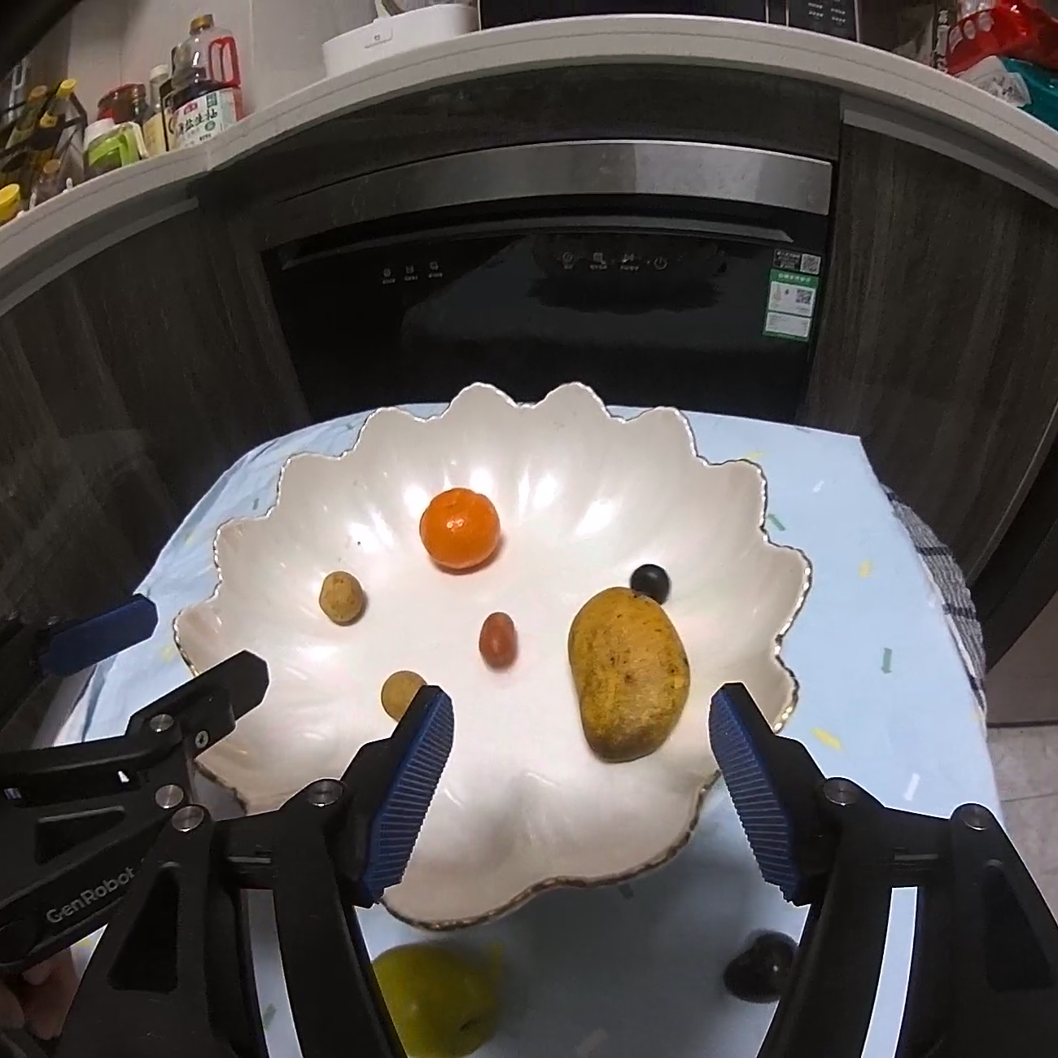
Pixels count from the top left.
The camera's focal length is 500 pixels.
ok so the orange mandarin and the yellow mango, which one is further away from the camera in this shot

the orange mandarin

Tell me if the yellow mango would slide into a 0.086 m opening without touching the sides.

yes

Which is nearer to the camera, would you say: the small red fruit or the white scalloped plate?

the white scalloped plate

